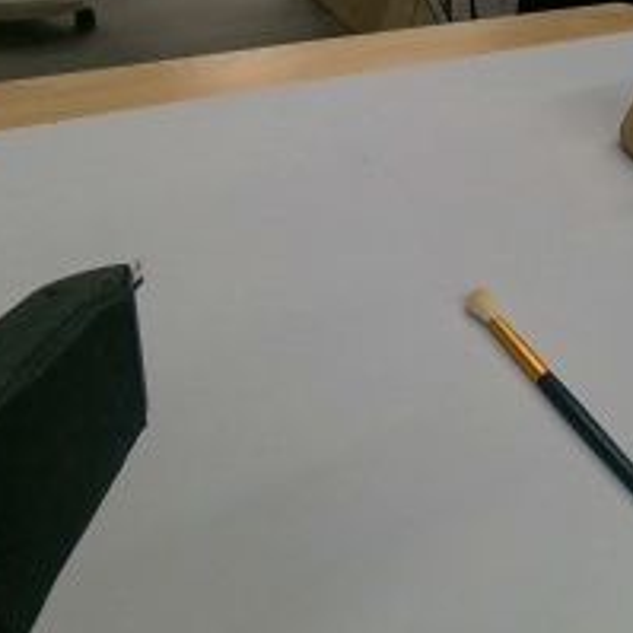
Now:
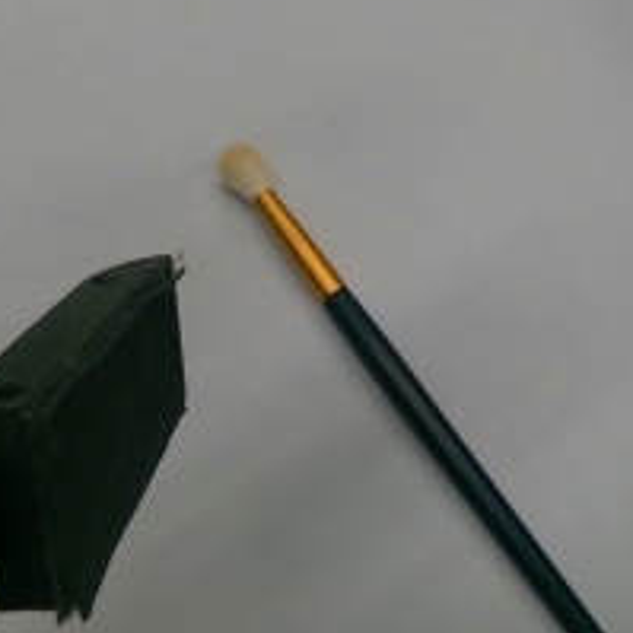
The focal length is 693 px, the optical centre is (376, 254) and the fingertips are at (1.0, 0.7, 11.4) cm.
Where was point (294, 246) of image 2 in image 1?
[518, 347]
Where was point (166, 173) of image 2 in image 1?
[423, 302]
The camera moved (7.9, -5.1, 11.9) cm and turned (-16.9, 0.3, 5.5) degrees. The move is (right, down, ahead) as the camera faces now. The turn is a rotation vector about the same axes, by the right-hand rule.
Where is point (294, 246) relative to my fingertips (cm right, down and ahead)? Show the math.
Match in image 1: (518, 347)
Lens distortion: small
Without the rotation = (518, 347) rotated by (16.9, -0.3, -5.5) degrees = (514, 127)
Parallax in x = 514 − 294 = 220 px
Pixels from centre = 514 − 376 = 138 px
Depth = (focal length × move right − pixels from centre × move ahead) / parallax = (693 × 7.9 − 138 × 11.9) / 220 = (5474.7 − 1642.2) / 220 = 3832.5 / 220 = 17.4 cm
Right of the camera = (x − centre x) × depth / focal length = (294 − 376) × 17.4 / 693 = -2.1 cm
Down from the camera = (y − centre y) × depth / focal length = (246 − 254) × 17.4 / 693 = -0.2 cm
Offset = (right, down, depth) − fingertips = (-2.1, -0.2, 17.4) − (1.0, 0.7, 11.4) = (-3.1, -0.9, 6.0) cm
Between the fingers? no
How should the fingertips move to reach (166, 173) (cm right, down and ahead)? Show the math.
Match in image 1: (423, 302)
Lens distortion: small
Without the rotation = (423, 302) rotated by (16.9, -0.3, -5.5) degrees = (415, 90)
Parallax in x = 415 − 166 = 249 px
Pixels from centre = 415 − 376 = 39 px
Depth = (focal length × move right − pixels from centre × move ahead) / parallax = (693 × 7.9 − 39 × 11.9) / 249 = (5474.7 − 464.1) / 249 = 5010.6 / 249 = 20.1 cm
Right of the camera = (x − centre x) × depth / focal length = (166 − 376) × 20.1 / 693 = -6.1 cm
Down from the camera = (y − centre y) × depth / focal length = (173 − 254) × 20.1 / 693 = -2.3 cm
Offset = (right, down, depth) − fingertips = (-6.1, -2.3, 20.1) − (1.0, 0.7, 11.4) = (-7.1, -3.0, 8.7) cm
Between the fingers? no
